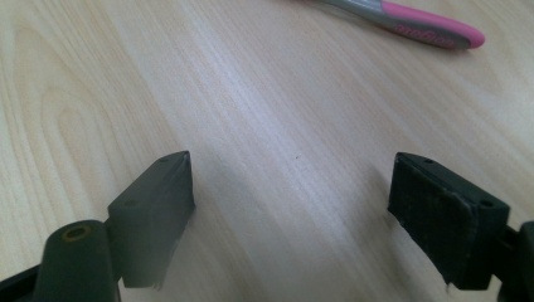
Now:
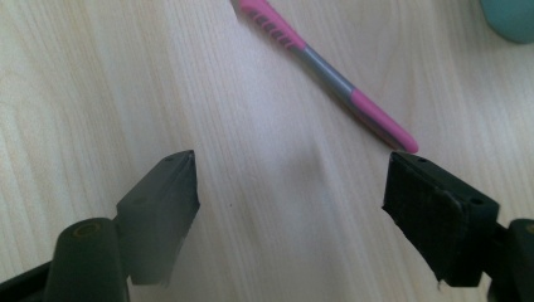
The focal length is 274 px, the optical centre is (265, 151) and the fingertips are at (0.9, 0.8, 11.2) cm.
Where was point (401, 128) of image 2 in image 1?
[455, 22]
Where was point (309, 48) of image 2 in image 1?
out of view
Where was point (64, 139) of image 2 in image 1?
[105, 133]
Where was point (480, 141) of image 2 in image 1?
out of view
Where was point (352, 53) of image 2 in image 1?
out of view
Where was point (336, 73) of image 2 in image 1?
out of view
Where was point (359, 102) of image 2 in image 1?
[393, 12]
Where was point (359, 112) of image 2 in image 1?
[397, 23]
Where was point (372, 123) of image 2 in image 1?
[417, 30]
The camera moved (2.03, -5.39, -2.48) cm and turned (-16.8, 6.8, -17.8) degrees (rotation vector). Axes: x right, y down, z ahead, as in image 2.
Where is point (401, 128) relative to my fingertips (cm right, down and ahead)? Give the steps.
Match in image 1: (455, 22)
Lens distortion: small
With the camera's turn undone = (455, 22) rotated by (16.8, -6.8, 17.8) degrees = (480, -5)
Parallax in y = -5 − 128 = -133 px
Pixels from centre = -5 − 151 = -156 px
Depth = (focal length × move down − pixels from centre × move ahead) ÷ parallax = (274 × (-5.39) − (-156) × (-2.48)) ÷ (-133) = (-1476.86 − 386.88) ÷ (-133) = -1863.74 ÷ (-133) = 14.0 cm
Right of the camera = (x − centre x) × depth ÷ focal length = (401 − 265) × 14.0 ÷ 274 = 6.9 cm
Down from the camera = (y − centre y) × depth ÷ focal length = (128 − 151) × 14.0 ÷ 274 = -1.2 cm
Offset = (right, down, depth) − fingertips = (6.9, -1.2, 14.0) − (0.9, 0.8, 11.2) = (6.0, -2.0, 2.8) cm
Between the fingers? no
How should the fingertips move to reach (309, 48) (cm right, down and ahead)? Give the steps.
Match in image 1: out of view, so can't triangulate
Depth ≈ 12.9 cm
Right of the camera = (x − centre x) × depth ÷ focal length = (309 − 265) × 12.9 ÷ 274 = 2.1 cm
Down from the camera = (y − centre y) × depth ÷ focal length = (48 − 151) × 12.9 ÷ 274 = -4.8 cm
Offset = (right, down, depth) − fingertips = (2.1, -4.8, 12.9) − (0.9, 0.8, 11.2) = (1.2, -5.6, 1.7) cm
Between the fingers? no
